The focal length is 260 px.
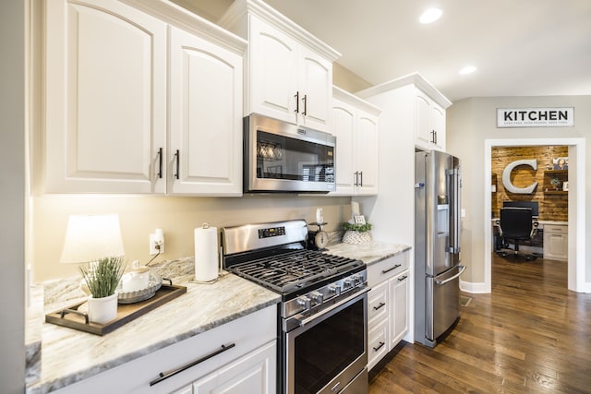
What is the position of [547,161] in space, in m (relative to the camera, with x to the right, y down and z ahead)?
(5.72, -0.82, 5.99)

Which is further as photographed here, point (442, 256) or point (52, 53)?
point (442, 256)

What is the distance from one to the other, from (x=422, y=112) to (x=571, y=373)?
2447 millimetres

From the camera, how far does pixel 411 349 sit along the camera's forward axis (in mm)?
2375

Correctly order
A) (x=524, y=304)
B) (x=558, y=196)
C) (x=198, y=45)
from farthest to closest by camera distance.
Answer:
(x=558, y=196), (x=524, y=304), (x=198, y=45)

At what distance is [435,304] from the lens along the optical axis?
2.40m

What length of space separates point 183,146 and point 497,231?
759cm

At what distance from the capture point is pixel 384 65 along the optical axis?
114 inches

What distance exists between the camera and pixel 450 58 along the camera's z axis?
9.04 ft

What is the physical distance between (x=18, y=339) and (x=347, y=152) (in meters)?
2.19

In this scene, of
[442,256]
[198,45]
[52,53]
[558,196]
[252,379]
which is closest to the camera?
[52,53]

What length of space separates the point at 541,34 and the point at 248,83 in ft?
8.98

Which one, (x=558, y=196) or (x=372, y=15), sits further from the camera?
(x=558, y=196)

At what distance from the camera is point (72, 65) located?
99cm

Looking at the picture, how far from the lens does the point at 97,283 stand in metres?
0.94

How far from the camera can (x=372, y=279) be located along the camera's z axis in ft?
6.42

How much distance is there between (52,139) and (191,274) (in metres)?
0.95

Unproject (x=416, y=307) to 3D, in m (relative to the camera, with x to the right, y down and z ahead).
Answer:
(1.13, 1.04, 2.46)

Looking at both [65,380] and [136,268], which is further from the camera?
[136,268]

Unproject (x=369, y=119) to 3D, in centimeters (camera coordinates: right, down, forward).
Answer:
(74, -77, 262)

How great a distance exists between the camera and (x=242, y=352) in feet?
3.60

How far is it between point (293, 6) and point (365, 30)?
0.69 meters

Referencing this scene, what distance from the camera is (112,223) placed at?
3.83 ft
